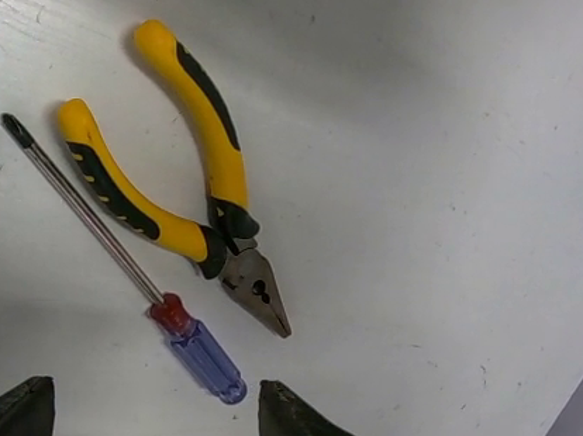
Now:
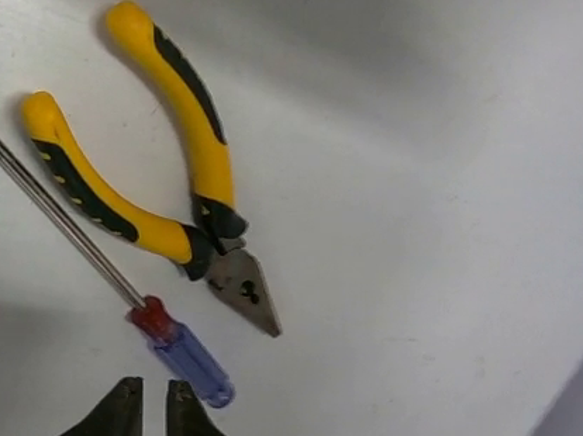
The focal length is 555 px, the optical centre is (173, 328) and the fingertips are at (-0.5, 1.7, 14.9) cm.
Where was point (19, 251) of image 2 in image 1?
[49, 246]
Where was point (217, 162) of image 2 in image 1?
[232, 167]
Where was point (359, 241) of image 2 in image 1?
[364, 246]
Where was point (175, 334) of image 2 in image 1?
[191, 329]
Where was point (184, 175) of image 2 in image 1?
[201, 178]
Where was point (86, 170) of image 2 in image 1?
[114, 171]
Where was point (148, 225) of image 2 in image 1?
[168, 224]
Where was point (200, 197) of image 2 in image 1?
[216, 199]
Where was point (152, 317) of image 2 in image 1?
[171, 312]
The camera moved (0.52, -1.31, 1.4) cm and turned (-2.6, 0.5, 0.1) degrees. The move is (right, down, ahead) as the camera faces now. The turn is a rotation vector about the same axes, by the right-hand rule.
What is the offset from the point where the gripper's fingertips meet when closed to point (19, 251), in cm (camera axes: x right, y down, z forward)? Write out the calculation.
In image 1: (49, 246)
Lens distortion: small
Without the rotation = (49, 246) rotated by (2.6, -0.5, -0.1) degrees = (43, 220)
Shift in y = 220 - 251 = -31 px
Pixels from centre = 220 - 328 = -108 px
Depth = (focal length · move down - pixels from centre · move ahead) / shift = (555 · (-1.31) - (-108) · 1.4) / (-31) = (-727.05 - (-151.2)) / (-31) = -575.85 / (-31) = 18.6 cm
Right of the camera = (x - centre x) · depth / focal length = (19 - 173) · 18.6 / 555 = -5.2 cm
Down from the camera = (y - centre y) · depth / focal length = (251 - 328) · 18.6 / 555 = -2.6 cm
From the fingertips = (right, down, depth) - fingertips = (-5.2, -2.6, 18.6) - (-0.5, 1.7, 14.9) = (-4.7, -4.3, 3.7) cm
Between the fingers? no
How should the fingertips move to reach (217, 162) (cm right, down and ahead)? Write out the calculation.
In image 1: (232, 167)
Lens distortion: small
Without the rotation = (232, 167) rotated by (2.6, -0.5, -0.1) degrees = (228, 139)
Shift in y = 139 - 162 = -23 px
Pixels from centre = 139 - 328 = -189 px
Depth = (focal length · move down - pixels from centre · move ahead) / shift = (555 · (-1.31) - (-189) · 1.4) / (-23) = (-727.05 - (-264.6)) / (-23) = -462.45 / (-23) = 20.1 cm
Right of the camera = (x - centre x) · depth / focal length = (217 - 173) · 20.1 / 555 = 1.6 cm
Down from the camera = (y - centre y) · depth / focal length = (162 - 328) · 20.1 / 555 = -6.0 cm
From the fingertips = (right, down, depth) - fingertips = (1.6, -6.0, 20.1) - (-0.5, 1.7, 14.9) = (2.1, -7.7, 5.2) cm
Between the fingers? no
